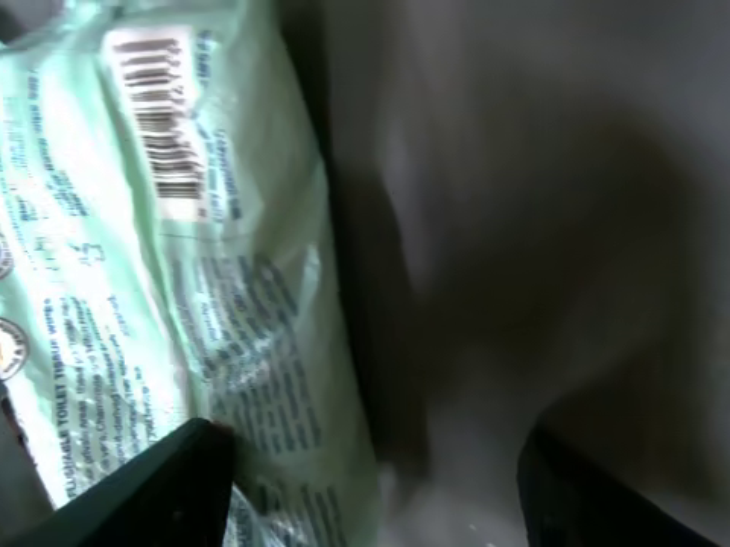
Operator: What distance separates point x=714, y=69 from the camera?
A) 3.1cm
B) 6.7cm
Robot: B
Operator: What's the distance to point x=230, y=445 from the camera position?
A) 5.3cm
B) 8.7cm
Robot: B
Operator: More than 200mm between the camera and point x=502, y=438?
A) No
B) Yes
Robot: A
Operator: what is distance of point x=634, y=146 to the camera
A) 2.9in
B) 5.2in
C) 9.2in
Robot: A
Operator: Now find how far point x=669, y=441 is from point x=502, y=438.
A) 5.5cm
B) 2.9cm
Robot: B
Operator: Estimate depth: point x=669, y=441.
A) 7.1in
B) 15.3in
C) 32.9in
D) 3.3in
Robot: D
